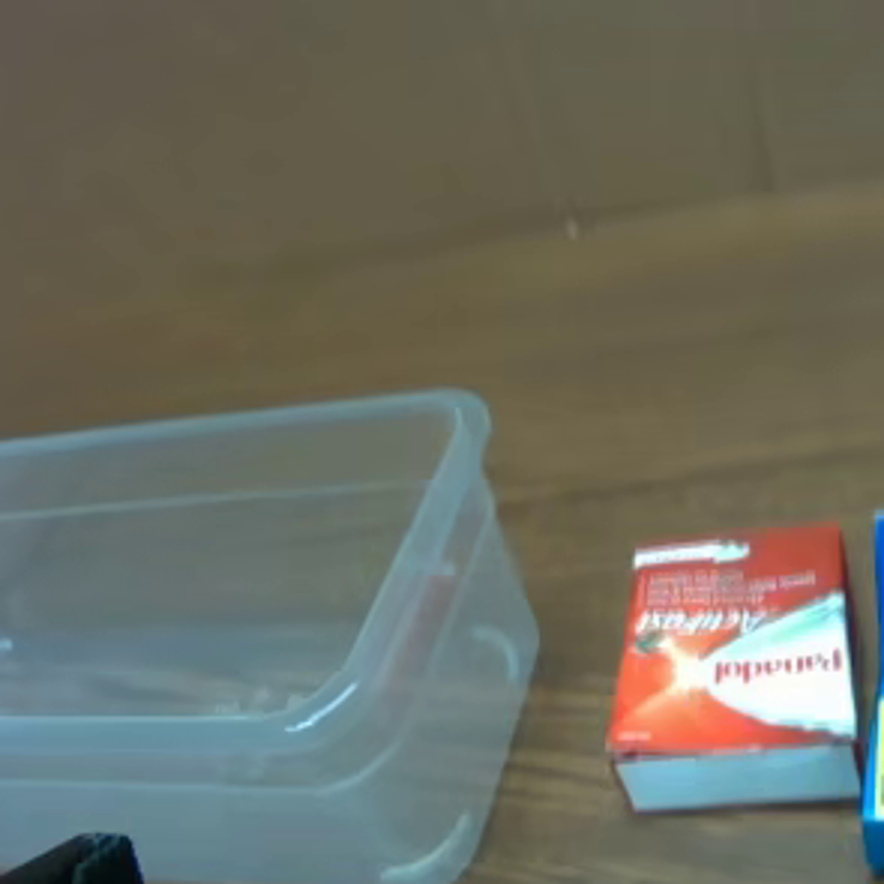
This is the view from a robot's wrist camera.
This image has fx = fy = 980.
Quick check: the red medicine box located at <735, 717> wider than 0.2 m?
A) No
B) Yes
A) No
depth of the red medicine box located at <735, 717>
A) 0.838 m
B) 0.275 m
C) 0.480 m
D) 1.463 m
B) 0.275 m
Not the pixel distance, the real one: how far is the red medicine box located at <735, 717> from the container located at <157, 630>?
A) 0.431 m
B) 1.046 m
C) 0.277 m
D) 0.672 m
C) 0.277 m
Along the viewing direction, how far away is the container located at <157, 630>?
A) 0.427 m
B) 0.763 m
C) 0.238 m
A) 0.427 m
